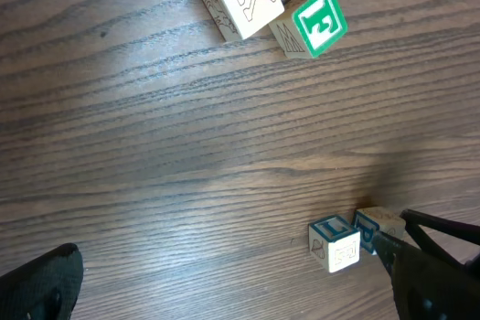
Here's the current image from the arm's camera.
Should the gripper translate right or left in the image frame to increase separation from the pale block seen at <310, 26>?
left
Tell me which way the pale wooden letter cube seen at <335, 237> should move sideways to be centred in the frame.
left
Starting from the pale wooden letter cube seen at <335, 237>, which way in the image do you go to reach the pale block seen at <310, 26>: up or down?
up
